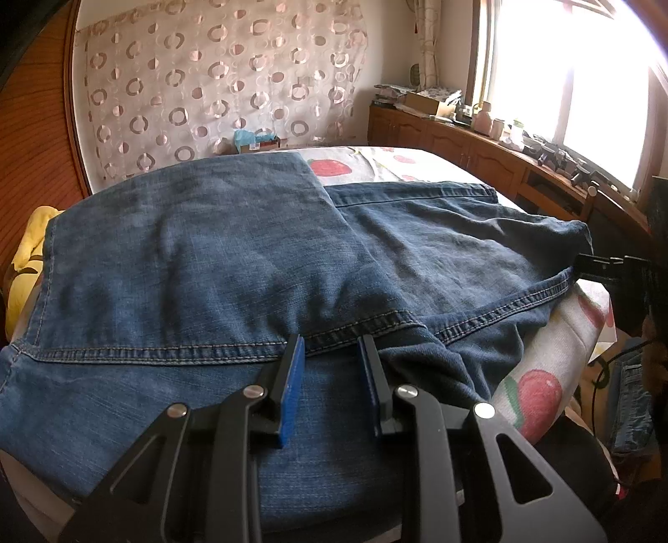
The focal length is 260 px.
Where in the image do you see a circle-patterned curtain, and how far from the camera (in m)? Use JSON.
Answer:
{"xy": [217, 84], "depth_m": 1.318}

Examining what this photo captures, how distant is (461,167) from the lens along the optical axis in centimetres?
130.8

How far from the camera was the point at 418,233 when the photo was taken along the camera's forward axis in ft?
0.714

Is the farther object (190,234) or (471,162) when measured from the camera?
(471,162)

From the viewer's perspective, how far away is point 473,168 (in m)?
1.223

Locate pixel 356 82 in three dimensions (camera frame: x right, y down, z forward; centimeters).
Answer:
(20.8, -161.9, 167.0)

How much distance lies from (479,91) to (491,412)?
218.3 centimetres

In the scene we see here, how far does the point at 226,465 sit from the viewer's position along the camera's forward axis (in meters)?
0.046

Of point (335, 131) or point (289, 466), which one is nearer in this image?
point (289, 466)

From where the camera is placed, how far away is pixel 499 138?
1.150 m

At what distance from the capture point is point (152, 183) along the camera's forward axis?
0.540 feet

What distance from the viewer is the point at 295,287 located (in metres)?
0.140

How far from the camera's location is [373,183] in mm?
266

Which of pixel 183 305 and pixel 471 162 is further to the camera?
pixel 471 162

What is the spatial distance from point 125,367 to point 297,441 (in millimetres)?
94

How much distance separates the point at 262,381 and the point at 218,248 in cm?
10.2

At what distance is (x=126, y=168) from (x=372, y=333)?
2.212m

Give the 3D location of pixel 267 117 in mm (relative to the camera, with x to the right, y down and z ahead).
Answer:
(-499, -1236, 1670)
